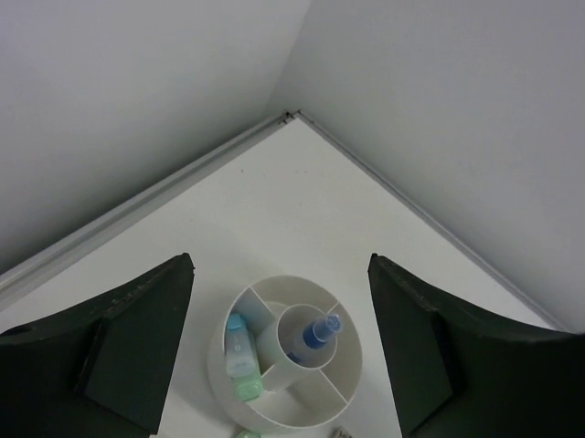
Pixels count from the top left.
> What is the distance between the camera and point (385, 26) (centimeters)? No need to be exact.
62
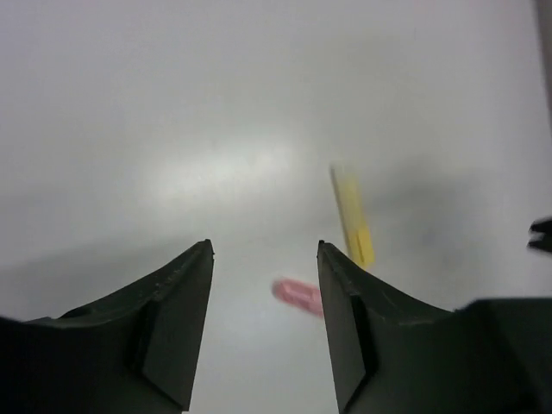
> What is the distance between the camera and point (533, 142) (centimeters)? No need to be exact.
49
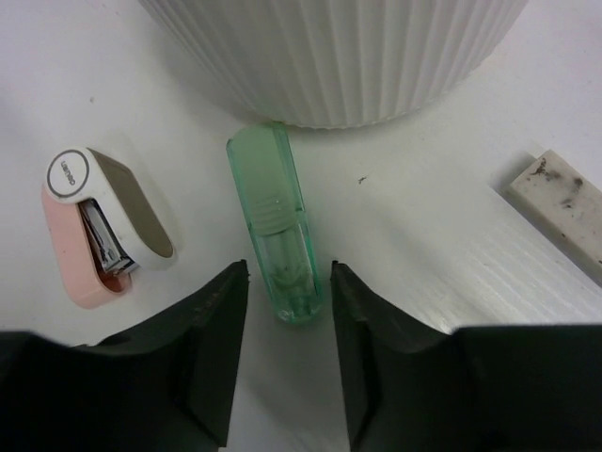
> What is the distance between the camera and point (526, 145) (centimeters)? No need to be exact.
15
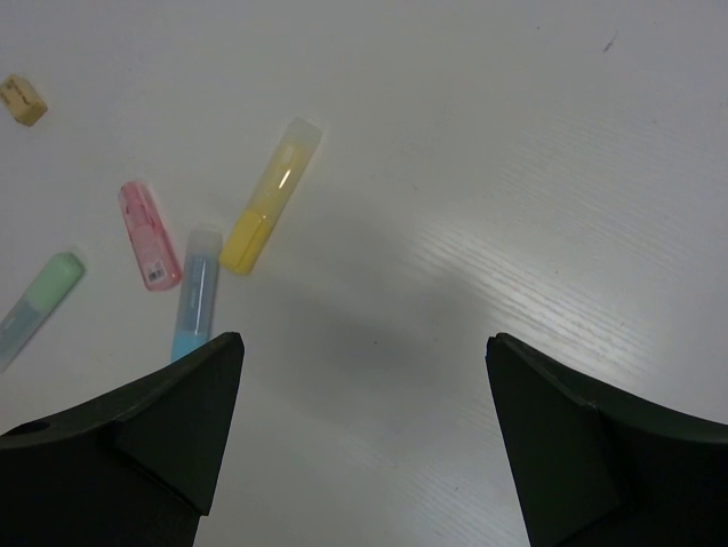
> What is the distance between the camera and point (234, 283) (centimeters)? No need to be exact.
33
